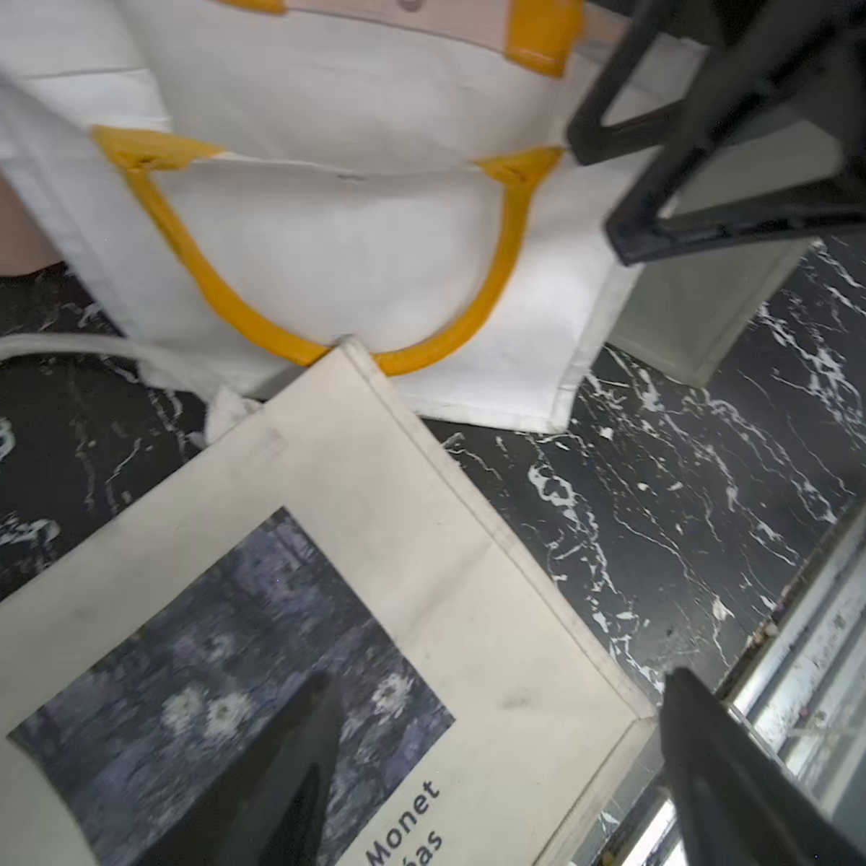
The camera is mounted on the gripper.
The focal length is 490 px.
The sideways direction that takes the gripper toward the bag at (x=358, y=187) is left.
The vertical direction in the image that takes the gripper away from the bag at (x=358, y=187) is down.
